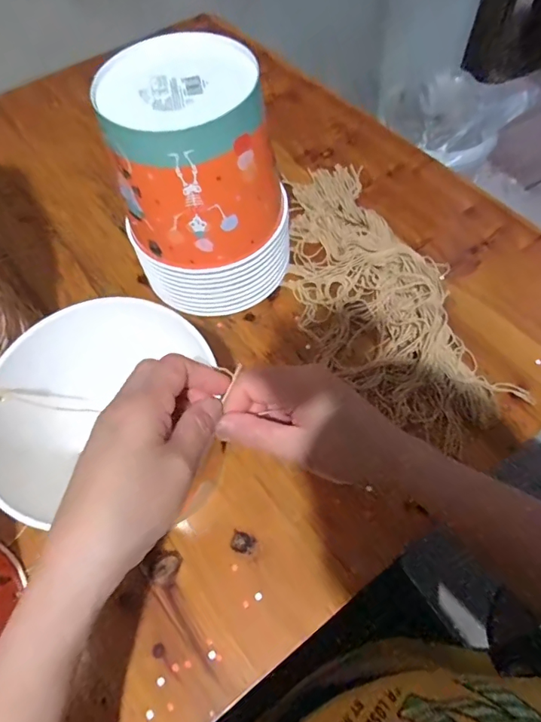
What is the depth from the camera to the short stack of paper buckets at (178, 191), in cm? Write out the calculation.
Edge pixels: (161, 35), (236, 313)
Physical size across the view ≈ 28.0 cm
Apparent size = sqrt((236 - 161)^2 + (313 - 35)^2) = 288 px
Focal length ≈ 450 px
Depth = focal length * physical size / apparent size = 450 * 28.0 / 288 = 43.8 cm
